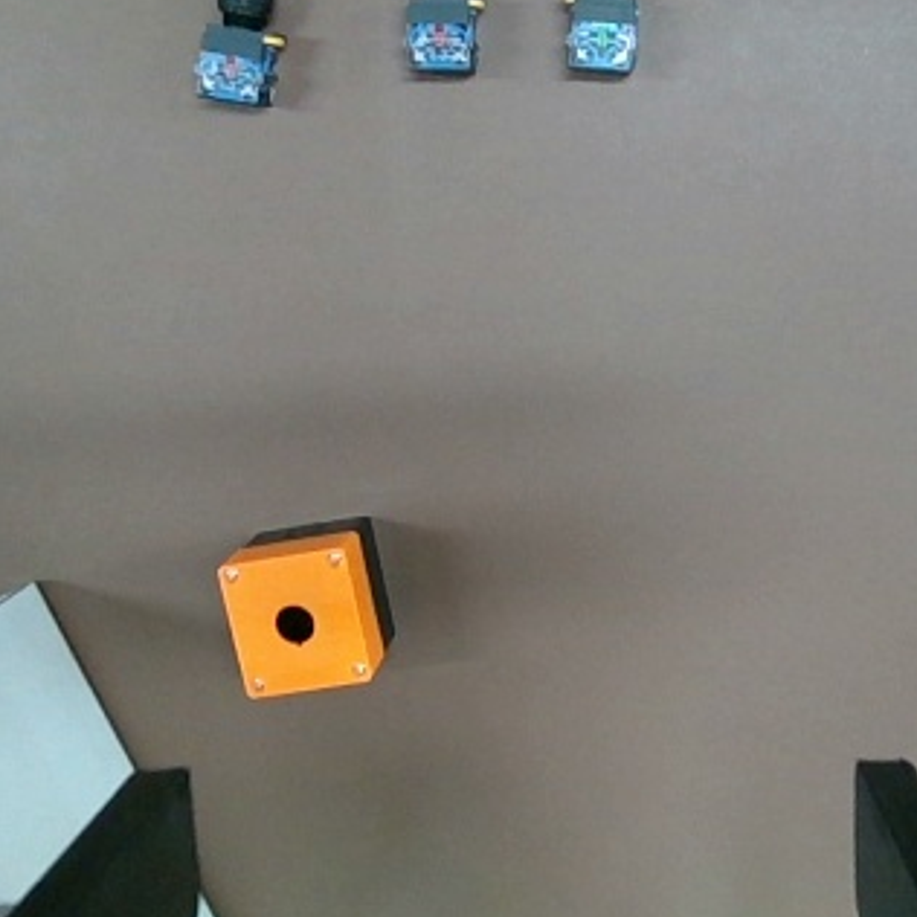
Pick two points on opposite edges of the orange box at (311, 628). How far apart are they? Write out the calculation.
Actual size ≈ 9.0 cm
Edge pixels: (291, 530), (324, 689)
Size in the image = sqrt((324 - 291)^2 + (689 - 530)^2) = 162 px
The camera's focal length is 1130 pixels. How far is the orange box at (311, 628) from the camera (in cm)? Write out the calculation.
Distance from the camera = focal length * actual size / size in the image = 1130 * 9.0 / 162 = 62.8 cm
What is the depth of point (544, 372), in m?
0.65
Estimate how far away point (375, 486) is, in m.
0.66
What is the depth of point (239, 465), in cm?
66.4
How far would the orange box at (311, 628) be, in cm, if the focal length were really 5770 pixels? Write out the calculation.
Distance from the camera = focal length * actual size / size in the image = 5770 * 9.0 / 162 = 320.6 cm
